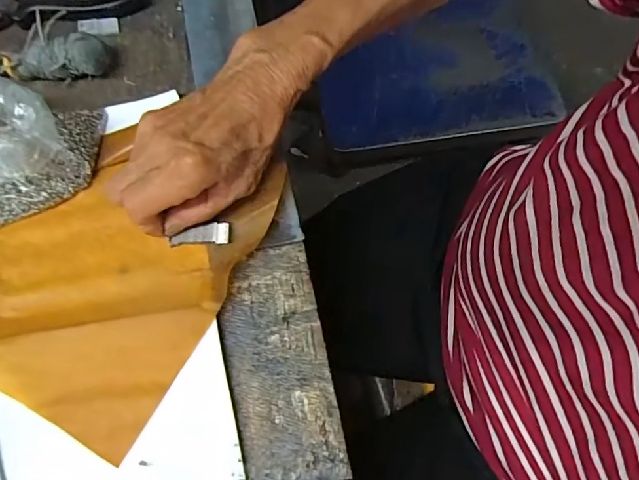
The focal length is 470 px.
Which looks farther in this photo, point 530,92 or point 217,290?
point 530,92

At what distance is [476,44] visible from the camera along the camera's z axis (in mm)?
1035

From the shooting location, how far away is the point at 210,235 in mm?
290

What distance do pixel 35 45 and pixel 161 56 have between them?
3.26 inches

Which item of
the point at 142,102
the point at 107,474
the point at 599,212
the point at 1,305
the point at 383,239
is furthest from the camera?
the point at 383,239

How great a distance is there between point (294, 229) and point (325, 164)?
0.775m

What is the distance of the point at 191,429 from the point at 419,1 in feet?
0.967

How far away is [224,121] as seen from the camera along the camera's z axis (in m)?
0.247

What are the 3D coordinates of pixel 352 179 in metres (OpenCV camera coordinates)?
(0.075, -0.139, 1.071)

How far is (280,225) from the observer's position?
0.983 feet

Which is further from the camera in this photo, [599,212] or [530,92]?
[530,92]

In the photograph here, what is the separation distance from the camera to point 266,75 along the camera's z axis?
0.262m

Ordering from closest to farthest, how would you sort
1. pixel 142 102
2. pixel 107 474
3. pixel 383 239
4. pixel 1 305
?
pixel 107 474
pixel 1 305
pixel 142 102
pixel 383 239

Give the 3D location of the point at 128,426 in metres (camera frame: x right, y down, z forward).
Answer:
(-0.104, 0.101, 0.252)

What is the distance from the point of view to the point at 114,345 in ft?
0.868

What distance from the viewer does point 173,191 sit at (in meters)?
0.242

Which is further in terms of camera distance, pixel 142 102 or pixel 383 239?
pixel 383 239

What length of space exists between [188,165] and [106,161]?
0.113 m

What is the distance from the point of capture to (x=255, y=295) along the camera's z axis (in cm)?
28.8

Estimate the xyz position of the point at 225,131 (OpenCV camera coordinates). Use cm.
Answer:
(-5.0, -5.7, 24.5)

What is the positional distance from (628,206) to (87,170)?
30.2 cm

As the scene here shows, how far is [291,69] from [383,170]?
0.838 m

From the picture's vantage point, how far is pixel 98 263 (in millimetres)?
291
